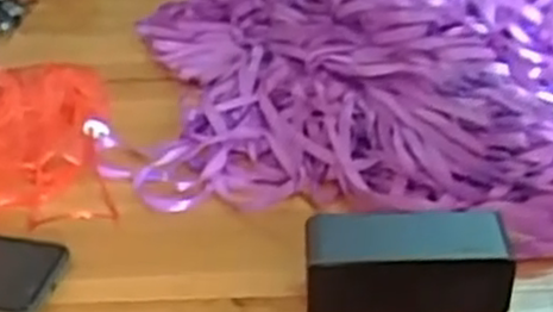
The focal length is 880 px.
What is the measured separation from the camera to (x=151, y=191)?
2.262ft

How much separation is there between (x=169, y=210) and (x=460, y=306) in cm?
23.5

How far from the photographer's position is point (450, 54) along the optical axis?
0.75 meters

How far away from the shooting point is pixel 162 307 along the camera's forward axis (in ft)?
1.96

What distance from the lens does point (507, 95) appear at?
71.9cm

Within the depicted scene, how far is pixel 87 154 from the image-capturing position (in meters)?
0.75

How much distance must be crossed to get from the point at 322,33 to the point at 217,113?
0.395 ft

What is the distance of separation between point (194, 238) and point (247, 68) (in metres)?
0.20

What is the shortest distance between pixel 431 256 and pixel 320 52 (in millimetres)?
262

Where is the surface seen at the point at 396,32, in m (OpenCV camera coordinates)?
(0.103, -0.106, 0.757)

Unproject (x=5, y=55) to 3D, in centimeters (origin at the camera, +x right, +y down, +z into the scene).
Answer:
(-28.1, -10.4, 90.9)

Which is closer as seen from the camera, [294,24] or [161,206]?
[161,206]

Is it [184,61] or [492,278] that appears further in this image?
[184,61]

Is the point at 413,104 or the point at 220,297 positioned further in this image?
the point at 413,104

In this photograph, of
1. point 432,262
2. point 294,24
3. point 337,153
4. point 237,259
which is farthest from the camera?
point 294,24

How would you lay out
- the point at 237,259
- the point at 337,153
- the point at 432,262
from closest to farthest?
the point at 432,262 → the point at 237,259 → the point at 337,153

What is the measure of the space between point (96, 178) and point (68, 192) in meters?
0.03

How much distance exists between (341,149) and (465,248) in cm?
17.4

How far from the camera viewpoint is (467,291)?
559 mm

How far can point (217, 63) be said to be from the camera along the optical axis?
82.6 centimetres

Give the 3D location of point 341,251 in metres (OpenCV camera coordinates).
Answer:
(0.041, 0.060, 0.552)

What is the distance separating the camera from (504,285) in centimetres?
55.8

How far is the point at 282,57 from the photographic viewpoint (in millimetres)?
783
